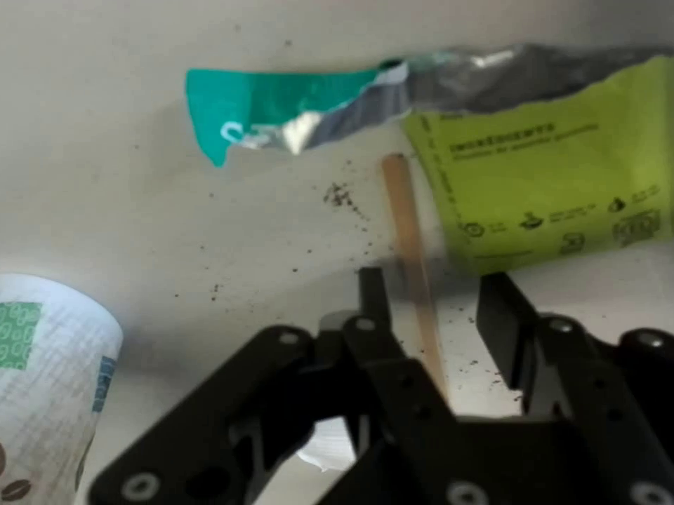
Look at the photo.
1. Can you tell how far the surface at (314,271) is from the camera? Give it in inches.
6.9 inches
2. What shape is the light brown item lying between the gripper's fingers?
It is a long, thin, straight stick with a rounded end.
3. Compute the norm of the vector from the torn lime-and-teal foil packet at (493,143) to the white table at (94,176). Give it in inches.
4.4 inches
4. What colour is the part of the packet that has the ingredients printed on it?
It is lime green.
5. distance from camera to the surface at (602,66)? Give it in inches.
4.4 inches
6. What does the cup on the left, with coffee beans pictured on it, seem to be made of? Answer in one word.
Paper
7. Can you tell me whether the torn lime-and-teal foil packet at (493,143) or the white table at (94,176) is closer to the camera?
The torn lime-and-teal foil packet
